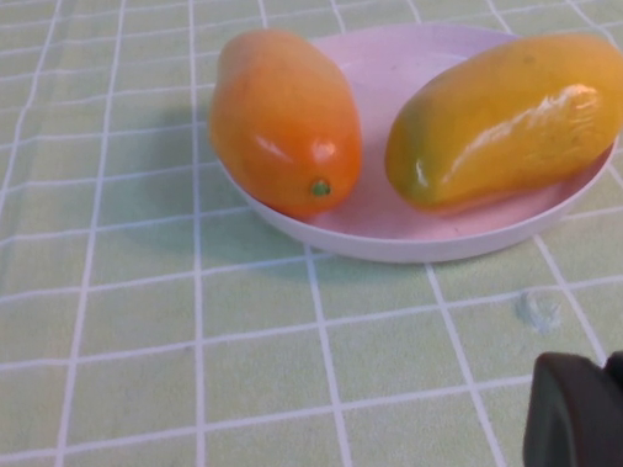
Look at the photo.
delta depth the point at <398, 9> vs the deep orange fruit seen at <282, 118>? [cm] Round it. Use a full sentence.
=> The point at <398, 9> is more remote from the camera than the deep orange fruit seen at <282, 118> by 19 cm.
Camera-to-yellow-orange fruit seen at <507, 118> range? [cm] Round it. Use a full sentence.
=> Measured from the camera, the yellow-orange fruit seen at <507, 118> is 28 cm away.
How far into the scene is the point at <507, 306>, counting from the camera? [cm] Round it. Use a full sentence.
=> Looking through the camera, the point at <507, 306> is about 28 cm away.
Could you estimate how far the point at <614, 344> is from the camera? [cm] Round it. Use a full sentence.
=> In this image, the depth of the point at <614, 344> is roughly 27 cm.
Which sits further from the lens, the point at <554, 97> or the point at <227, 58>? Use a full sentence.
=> Out of the point at <227, 58> and the point at <554, 97>, the one further from the camera is the point at <227, 58>.
